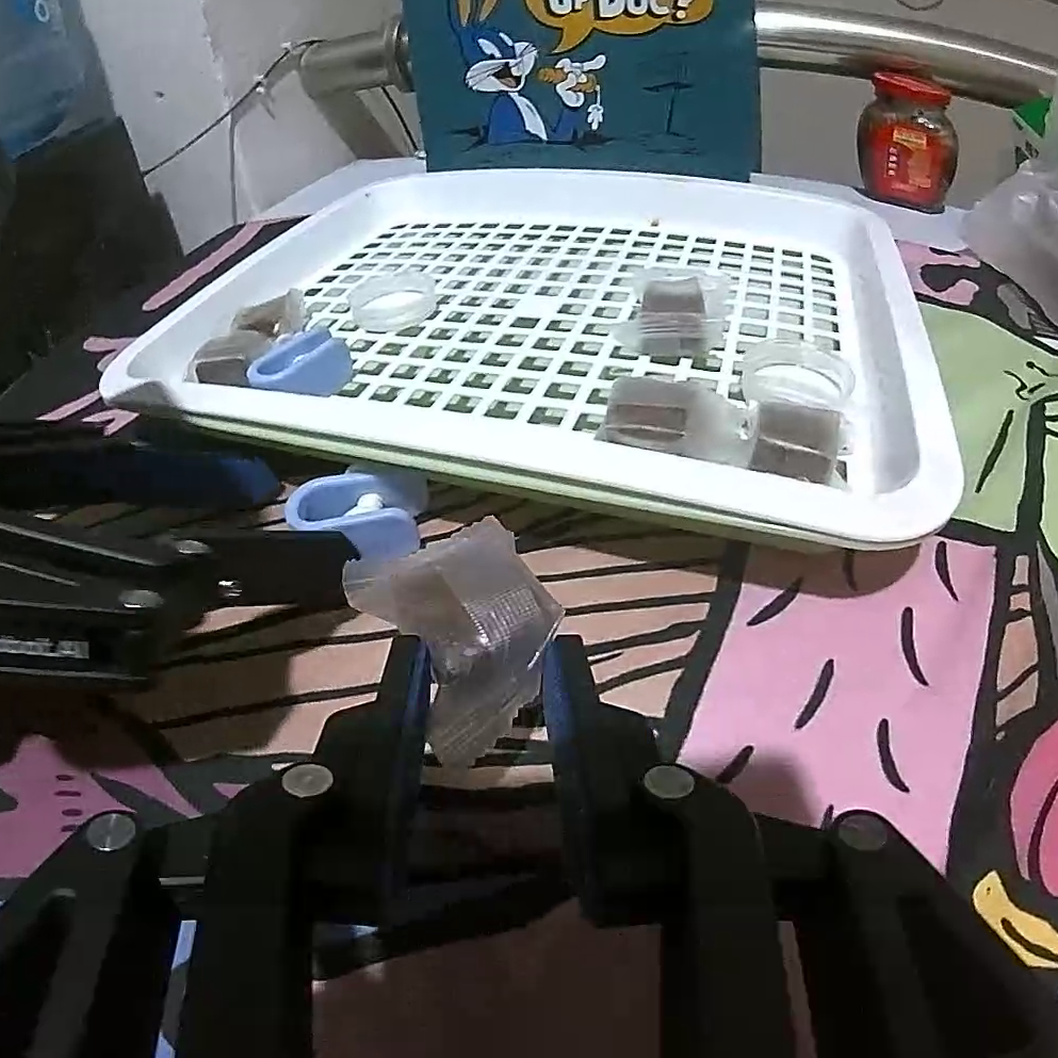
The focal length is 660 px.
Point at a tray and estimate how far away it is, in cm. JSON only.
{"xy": [918, 455], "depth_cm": 14.9}
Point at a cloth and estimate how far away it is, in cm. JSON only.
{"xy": [955, 731], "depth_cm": 12.3}
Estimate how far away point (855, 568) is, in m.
0.17
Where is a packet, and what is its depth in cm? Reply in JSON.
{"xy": [476, 623], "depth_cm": 11.8}
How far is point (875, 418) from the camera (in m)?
0.20
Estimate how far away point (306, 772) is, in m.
0.08
